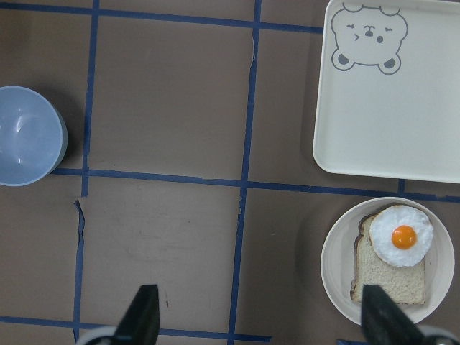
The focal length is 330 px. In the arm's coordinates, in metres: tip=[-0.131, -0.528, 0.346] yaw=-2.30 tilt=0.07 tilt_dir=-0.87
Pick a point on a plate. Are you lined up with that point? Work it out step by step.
Plate: at (338, 274)
Going straight down, the gripper lands at: (238, 202)
Offset right in the picture ≈ 0.150 m
Offset up in the picture ≈ -0.110 m
Picture right, in the arm's axes = (cos(yaw), sin(yaw)) = (cos(-2.30), sin(-2.30)) = (-0.666, -0.746)
Picture up, in the arm's axes = (-sin(yaw), cos(yaw)) = (0.746, -0.666)
Move = offset right * picture right + offset up * picture up = 0.150 * (-0.666, -0.746) + (-0.110) * (0.746, -0.666) = (-0.182, -0.039) m
Goal = tip + move = (-0.131, -0.528) + (-0.182, -0.039) = (-0.313, -0.567) m
Length of the move = sqrt((-0.182)^2 + (-0.039)^2) = 0.186 m
Lined up (within 0.02 m)? 0.186 >= 0.02, so no
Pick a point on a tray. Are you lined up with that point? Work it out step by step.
Tray: at (389, 107)
Going straight down, the gripper lands at: (238, 202)
Offset right in the picture ≈ 0.229 m
Offset up in the picture ≈ 0.142 m
Picture right, in the arm's axes = (cos(yaw), sin(yaw)) = (cos(-2.30), sin(-2.30)) = (-0.666, -0.746)
Picture up, in the arm's axes = (-sin(yaw), cos(yaw)) = (0.746, -0.666)
Move = offset right * picture right + offset up * picture up = 0.229 * (-0.666, -0.746) + 0.142 * (0.746, -0.666) = (-0.047, -0.265) m
Goal = tip + move = (-0.131, -0.528) + (-0.047, -0.265) = (-0.178, -0.793) m
Length of the move = sqrt((-0.047)^2 + (-0.265)^2) = 0.269 m
Lined up (within 0.02 m)? 0.269 >= 0.02, so no
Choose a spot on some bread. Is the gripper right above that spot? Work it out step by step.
Bread: at (403, 283)
Going straight down, the gripper lands at: (238, 202)
Offset right in the picture ≈ 0.243 m
Offset up in the picture ≈ -0.121 m
Picture right, in the arm's axes = (cos(yaw), sin(yaw)) = (cos(-2.30), sin(-2.30)) = (-0.666, -0.746)
Picture up, in the arm's axes = (-sin(yaw), cos(yaw)) = (0.746, -0.666)
Move = offset right * picture right + offset up * picture up = 0.243 * (-0.666, -0.746) + (-0.121) * (0.746, -0.666) = (-0.252, -0.101) m
Goal = tip + move = (-0.131, -0.528) + (-0.252, -0.101) = (-0.383, -0.629) m
Length of the move = sqrt((-0.252)^2 + (-0.101)^2) = 0.271 m
Lined up (within 0.02 m)? 0.271 >= 0.02, so no
